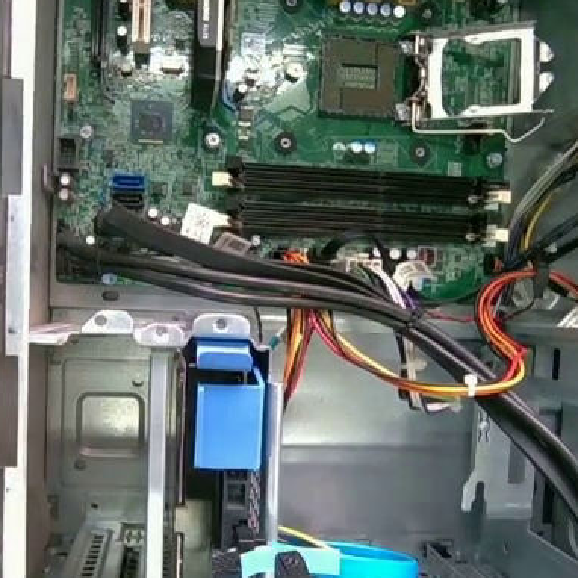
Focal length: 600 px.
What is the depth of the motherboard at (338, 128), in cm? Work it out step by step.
Physical size ≈ 23.9 cm
Edges: (58, 119), (500, 134)
Size in pixels = √((500 - 58)² + (134 - 119)²) = 442 px
Depth = focal length · physical size / size in pixels = 600 · 23.9 / 442 = 32.4 cm
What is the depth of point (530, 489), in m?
0.300
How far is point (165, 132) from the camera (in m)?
0.314
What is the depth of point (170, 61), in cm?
31.3
